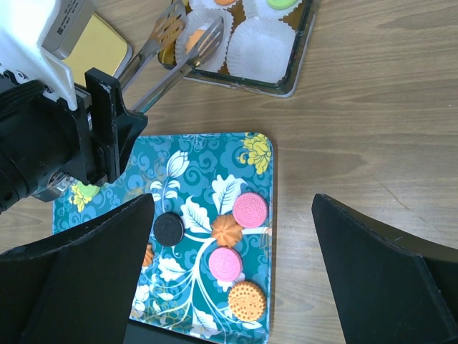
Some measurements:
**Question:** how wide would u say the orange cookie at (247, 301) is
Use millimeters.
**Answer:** The orange cookie at (247, 301): about 46 mm.

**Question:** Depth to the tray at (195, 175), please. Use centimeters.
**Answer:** Its depth is about 38.4 cm.

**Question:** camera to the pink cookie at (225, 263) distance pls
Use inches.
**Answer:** The camera is 14.1 in from the pink cookie at (225, 263).

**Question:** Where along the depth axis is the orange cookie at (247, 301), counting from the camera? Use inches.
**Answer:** It's 13.5 in away.

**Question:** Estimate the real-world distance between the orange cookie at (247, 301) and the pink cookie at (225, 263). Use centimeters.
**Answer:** Approximately 5.3 cm.

